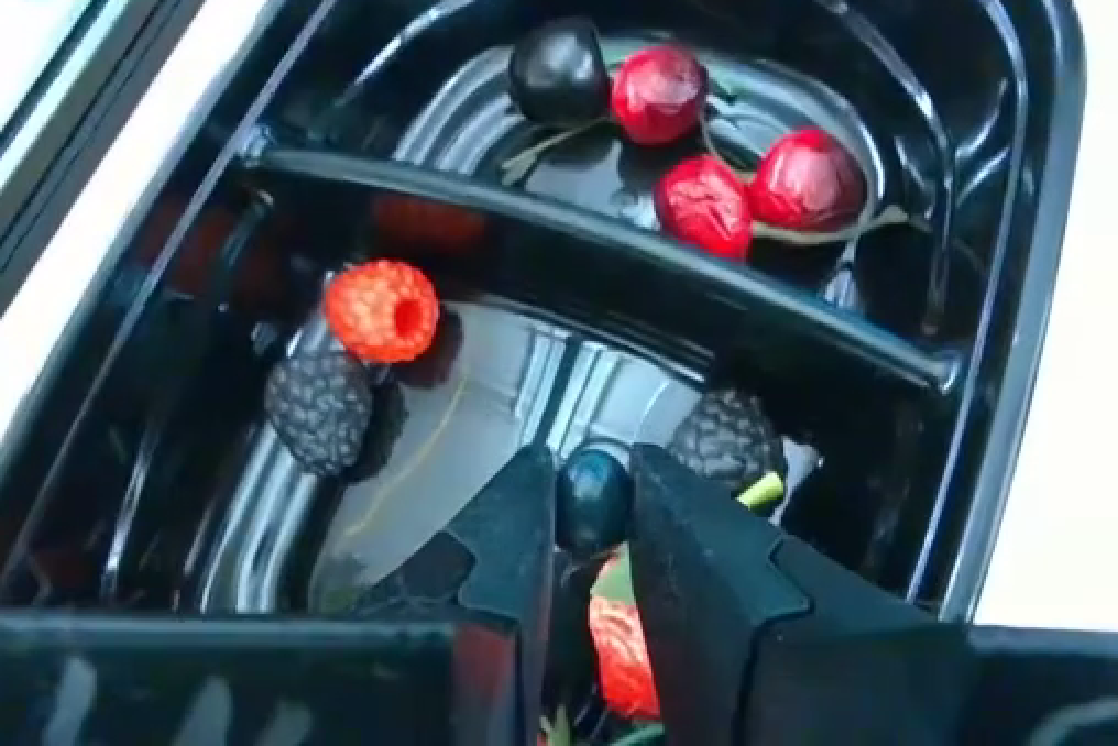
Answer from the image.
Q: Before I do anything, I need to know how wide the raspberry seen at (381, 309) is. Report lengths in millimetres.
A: approx. 25 millimetres
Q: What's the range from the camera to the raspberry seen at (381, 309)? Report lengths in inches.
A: approx. 6.1 inches
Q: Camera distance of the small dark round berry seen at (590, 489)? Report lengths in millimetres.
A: approx. 99 millimetres
